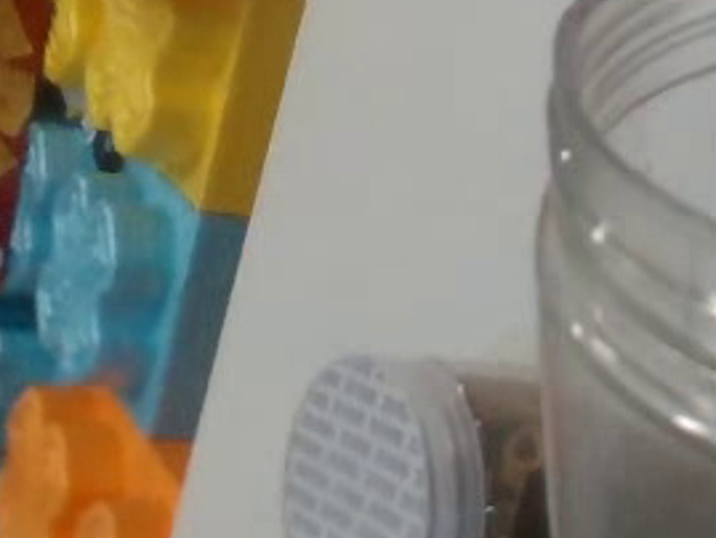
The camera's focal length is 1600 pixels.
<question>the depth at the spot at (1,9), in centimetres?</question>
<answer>around 106.4 centimetres</answer>
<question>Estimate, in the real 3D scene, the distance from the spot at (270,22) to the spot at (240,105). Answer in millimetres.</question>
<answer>around 50 millimetres</answer>
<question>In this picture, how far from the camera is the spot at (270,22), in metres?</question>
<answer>around 0.908 metres</answer>
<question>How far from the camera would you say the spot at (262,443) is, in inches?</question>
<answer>around 25.6 inches</answer>
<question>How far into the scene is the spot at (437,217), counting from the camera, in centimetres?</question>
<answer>around 55.0 centimetres</answer>
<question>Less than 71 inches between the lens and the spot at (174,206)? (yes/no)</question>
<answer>yes</answer>
